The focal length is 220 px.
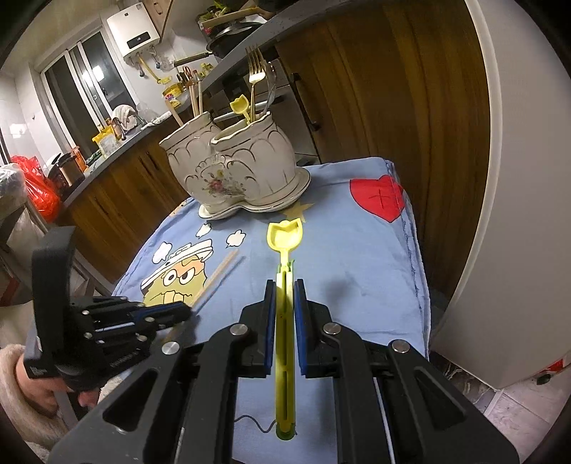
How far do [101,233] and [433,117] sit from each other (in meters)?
1.699

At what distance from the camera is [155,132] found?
1.099m

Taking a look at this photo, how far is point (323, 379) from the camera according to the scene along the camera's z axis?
0.387 ft

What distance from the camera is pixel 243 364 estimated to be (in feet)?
0.217

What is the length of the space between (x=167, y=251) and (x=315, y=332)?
329mm

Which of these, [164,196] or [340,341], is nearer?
[340,341]

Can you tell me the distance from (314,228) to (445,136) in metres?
0.257

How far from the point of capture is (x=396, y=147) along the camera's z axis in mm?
342

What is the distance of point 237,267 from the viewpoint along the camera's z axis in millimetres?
239

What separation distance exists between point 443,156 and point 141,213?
1.540m

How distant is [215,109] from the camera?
33.94 inches

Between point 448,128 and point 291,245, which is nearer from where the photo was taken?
point 291,245

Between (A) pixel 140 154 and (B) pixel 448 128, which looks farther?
(A) pixel 140 154

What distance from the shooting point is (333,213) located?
237mm

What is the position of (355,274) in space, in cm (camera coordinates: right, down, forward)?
(5.9, 3.3, 17.1)

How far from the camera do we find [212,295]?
0.722 ft

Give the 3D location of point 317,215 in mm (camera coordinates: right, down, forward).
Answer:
(39, -21, 246)

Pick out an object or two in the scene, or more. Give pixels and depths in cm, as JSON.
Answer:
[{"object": "yellow spoon", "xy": [284, 243], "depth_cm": 14.7}, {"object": "ceramic holder", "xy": [236, 168], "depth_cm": 23.0}]
